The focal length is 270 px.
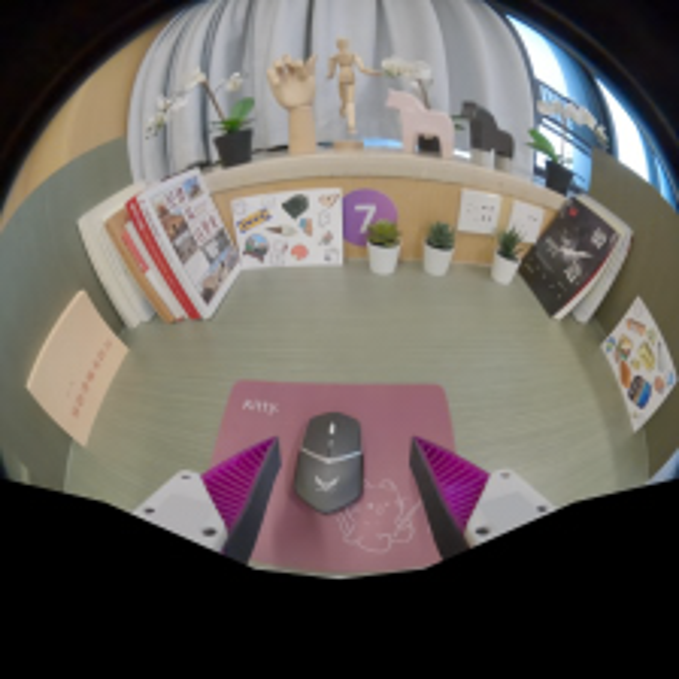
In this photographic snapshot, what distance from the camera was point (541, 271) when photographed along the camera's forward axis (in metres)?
0.420

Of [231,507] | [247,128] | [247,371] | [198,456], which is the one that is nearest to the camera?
[231,507]

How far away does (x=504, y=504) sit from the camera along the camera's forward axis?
0.068 metres

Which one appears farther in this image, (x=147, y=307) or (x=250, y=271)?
(x=250, y=271)

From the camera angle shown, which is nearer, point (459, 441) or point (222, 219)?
point (459, 441)

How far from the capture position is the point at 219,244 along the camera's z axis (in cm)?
44.8

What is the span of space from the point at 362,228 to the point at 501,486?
18.69 inches

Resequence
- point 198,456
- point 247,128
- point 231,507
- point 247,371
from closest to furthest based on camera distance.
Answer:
point 231,507, point 198,456, point 247,371, point 247,128

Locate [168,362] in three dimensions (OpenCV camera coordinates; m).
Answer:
(-0.269, 0.037, 0.351)

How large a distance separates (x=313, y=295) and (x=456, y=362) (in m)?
0.251

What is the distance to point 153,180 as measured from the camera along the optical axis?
1.935 ft

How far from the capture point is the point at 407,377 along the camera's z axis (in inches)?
12.50

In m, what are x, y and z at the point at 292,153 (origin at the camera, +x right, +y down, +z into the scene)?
(-0.093, -0.361, 0.417)

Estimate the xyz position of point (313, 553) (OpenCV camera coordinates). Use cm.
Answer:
(-2.4, 19.5, 17.9)

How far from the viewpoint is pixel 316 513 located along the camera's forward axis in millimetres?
208

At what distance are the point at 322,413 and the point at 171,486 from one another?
0.651 ft

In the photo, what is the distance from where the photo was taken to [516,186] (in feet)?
1.198

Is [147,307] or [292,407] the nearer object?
[292,407]

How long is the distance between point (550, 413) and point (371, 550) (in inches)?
10.92

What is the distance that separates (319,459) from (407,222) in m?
0.429

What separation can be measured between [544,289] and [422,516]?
18.64 inches

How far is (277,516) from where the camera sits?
0.205 m

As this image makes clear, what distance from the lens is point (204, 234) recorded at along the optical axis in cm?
40.4
